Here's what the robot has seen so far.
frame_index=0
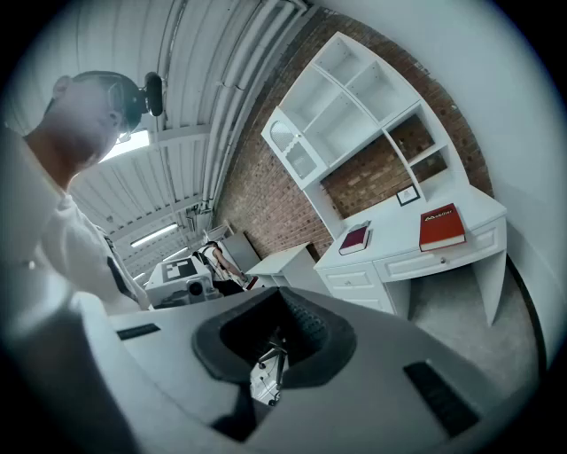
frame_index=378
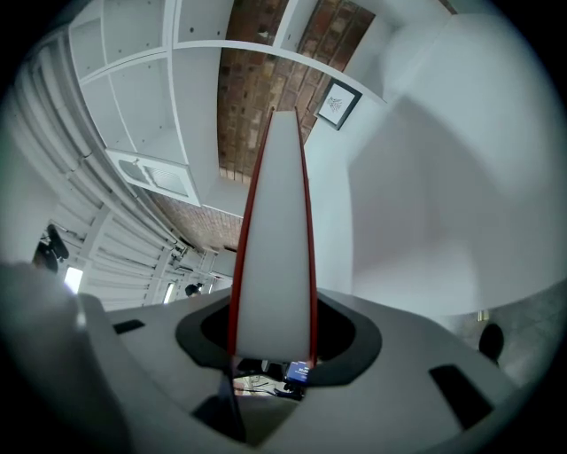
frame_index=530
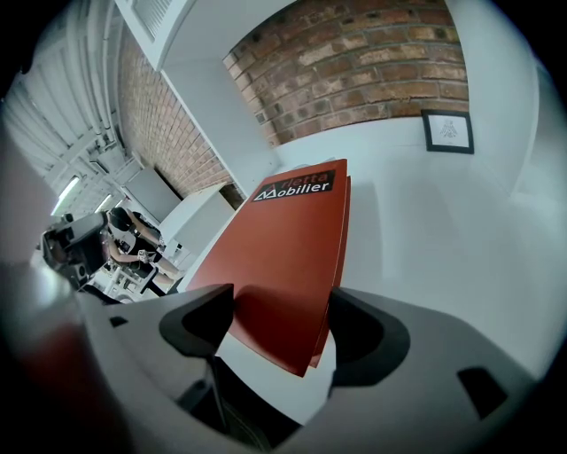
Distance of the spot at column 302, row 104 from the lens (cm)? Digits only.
39.8
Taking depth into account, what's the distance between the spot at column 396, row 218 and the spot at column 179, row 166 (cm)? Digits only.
175.8
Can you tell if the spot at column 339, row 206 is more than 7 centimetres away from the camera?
Yes
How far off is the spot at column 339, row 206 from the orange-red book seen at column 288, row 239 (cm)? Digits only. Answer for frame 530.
5.2
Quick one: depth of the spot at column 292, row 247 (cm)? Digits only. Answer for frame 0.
199.9
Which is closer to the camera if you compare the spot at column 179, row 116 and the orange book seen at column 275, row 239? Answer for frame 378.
orange book seen at column 275, row 239
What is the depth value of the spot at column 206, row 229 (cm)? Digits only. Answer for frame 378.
204.7
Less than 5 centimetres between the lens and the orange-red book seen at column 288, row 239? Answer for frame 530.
No
